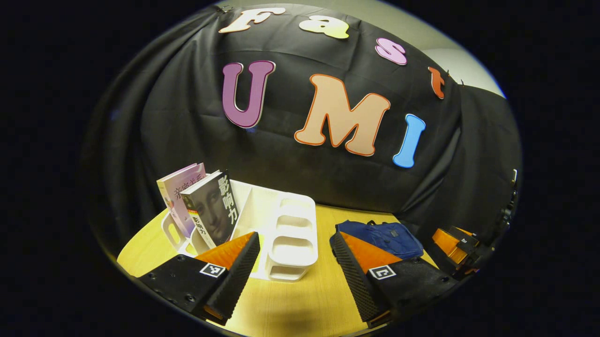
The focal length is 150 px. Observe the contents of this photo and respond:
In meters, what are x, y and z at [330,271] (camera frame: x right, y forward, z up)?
(0.088, 0.344, -0.332)

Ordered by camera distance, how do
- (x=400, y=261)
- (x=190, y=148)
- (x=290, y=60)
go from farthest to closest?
(x=190, y=148) > (x=290, y=60) > (x=400, y=261)

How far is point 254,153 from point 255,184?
0.17 m

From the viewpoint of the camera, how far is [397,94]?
0.44 meters

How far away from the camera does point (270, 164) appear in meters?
0.59

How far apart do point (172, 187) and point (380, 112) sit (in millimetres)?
698

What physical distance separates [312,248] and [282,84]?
556mm

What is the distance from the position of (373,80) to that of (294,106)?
0.34 metres

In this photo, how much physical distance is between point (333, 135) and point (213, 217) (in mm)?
487

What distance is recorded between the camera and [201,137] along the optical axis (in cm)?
52.5

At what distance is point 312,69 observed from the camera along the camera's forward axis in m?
0.41

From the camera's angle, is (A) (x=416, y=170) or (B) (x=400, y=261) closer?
(B) (x=400, y=261)

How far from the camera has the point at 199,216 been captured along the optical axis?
22.7cm

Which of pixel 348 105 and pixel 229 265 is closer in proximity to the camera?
pixel 229 265

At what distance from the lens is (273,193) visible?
407 mm

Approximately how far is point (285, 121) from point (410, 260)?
1.760 feet

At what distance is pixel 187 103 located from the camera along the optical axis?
16.85 inches

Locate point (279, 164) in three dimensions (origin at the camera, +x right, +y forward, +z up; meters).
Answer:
(-0.086, 0.595, 0.039)

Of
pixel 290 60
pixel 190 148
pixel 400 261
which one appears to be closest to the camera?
pixel 400 261

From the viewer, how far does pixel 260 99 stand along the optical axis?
45.5 centimetres

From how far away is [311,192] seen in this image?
0.67 m

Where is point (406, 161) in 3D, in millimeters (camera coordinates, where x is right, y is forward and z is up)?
(513, 595, 60)

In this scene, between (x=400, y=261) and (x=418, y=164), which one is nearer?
(x=400, y=261)
